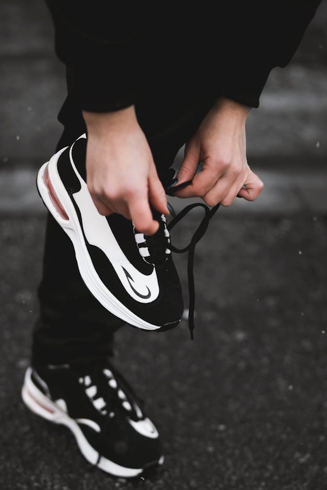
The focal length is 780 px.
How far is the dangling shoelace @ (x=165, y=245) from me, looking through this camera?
around 99.3 centimeters
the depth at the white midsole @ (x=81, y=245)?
around 99.1 centimeters
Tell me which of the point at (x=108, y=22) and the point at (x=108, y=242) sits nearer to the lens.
the point at (x=108, y=22)
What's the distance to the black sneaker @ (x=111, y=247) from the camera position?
around 98.5 centimeters
